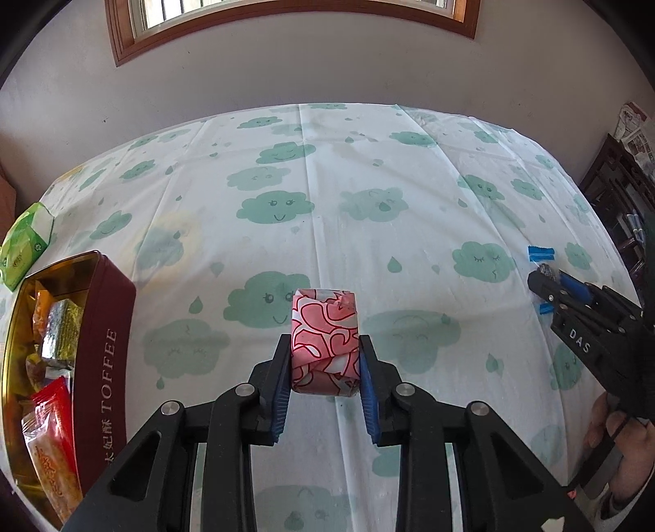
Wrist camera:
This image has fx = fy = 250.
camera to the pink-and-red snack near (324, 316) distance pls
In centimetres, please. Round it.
11 cm

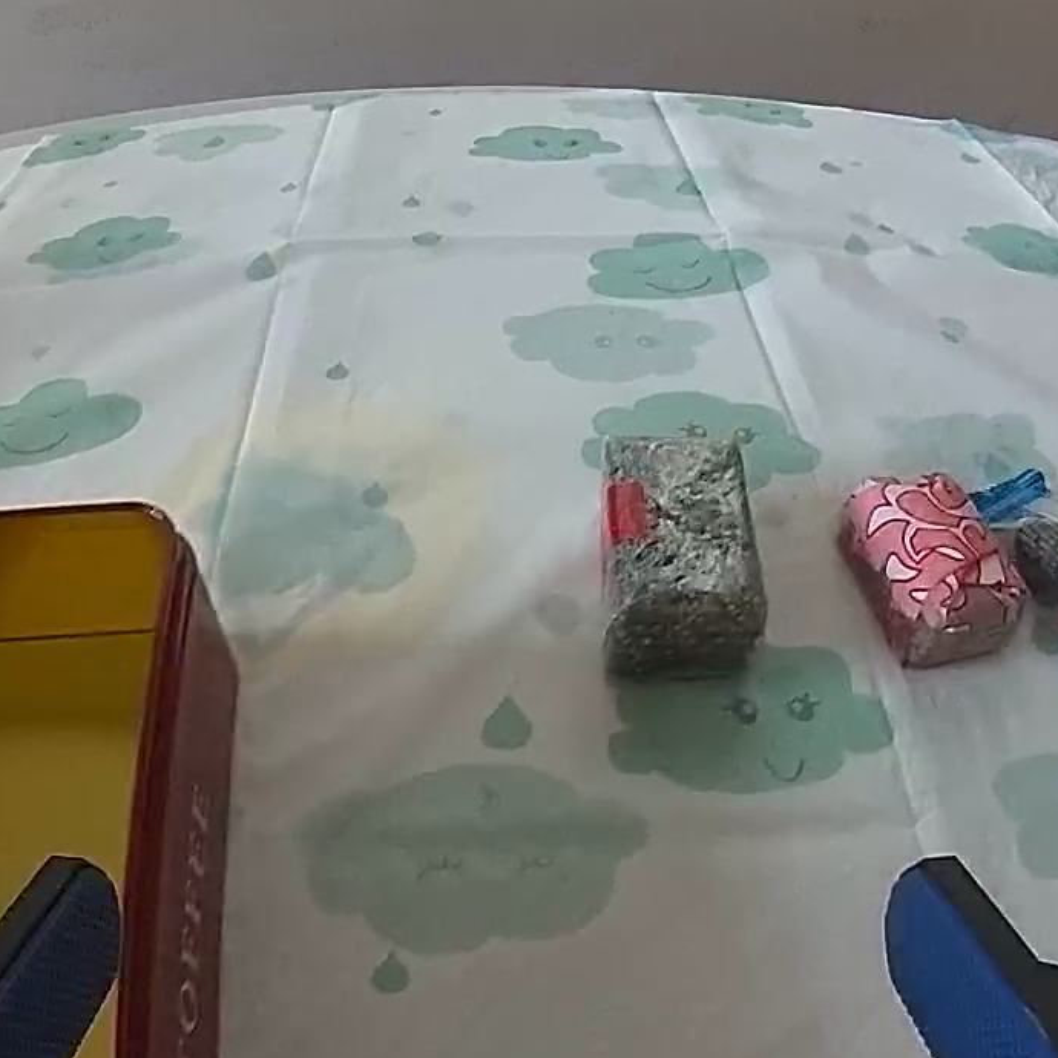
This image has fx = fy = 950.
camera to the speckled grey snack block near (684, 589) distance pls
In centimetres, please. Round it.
21 cm

